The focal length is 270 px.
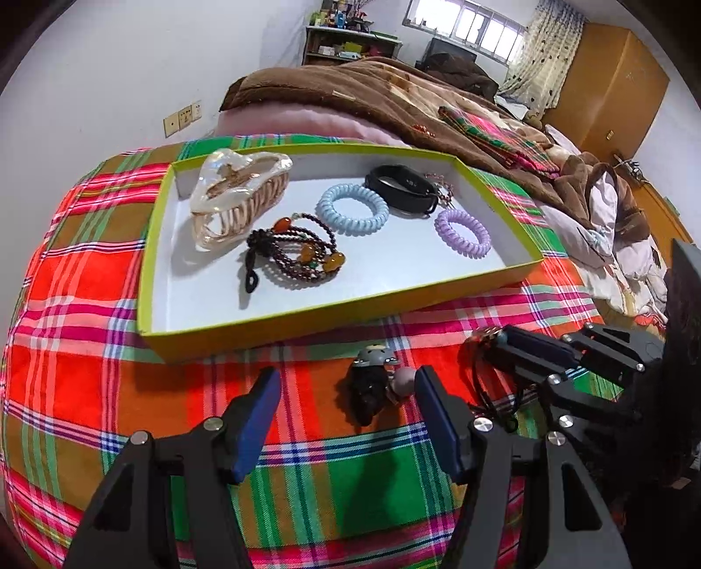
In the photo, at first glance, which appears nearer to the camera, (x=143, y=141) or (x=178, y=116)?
(x=143, y=141)

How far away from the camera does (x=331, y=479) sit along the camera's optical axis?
0.10 meters

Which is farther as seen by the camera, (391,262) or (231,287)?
(391,262)

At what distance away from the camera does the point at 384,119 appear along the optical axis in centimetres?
37.1

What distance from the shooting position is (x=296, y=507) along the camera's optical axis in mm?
94

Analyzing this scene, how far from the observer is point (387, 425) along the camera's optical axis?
0.404 feet

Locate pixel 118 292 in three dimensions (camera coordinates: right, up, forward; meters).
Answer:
(-0.146, 0.005, 0.126)

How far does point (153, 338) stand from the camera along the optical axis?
92mm

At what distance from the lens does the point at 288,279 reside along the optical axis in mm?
156

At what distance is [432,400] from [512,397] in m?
0.10

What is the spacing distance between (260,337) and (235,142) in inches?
9.05

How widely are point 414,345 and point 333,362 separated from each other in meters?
0.05

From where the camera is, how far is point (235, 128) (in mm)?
378

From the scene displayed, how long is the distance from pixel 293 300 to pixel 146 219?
142 mm

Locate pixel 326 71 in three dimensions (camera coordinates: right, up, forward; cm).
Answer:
(-4.1, 47.6, 40.7)

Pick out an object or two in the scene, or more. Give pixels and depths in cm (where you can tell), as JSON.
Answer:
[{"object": "cloth", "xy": [79, 372]}, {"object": "tray", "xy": [307, 317], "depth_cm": 11.8}]

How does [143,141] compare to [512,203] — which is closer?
[512,203]

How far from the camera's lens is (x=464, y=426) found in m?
0.07
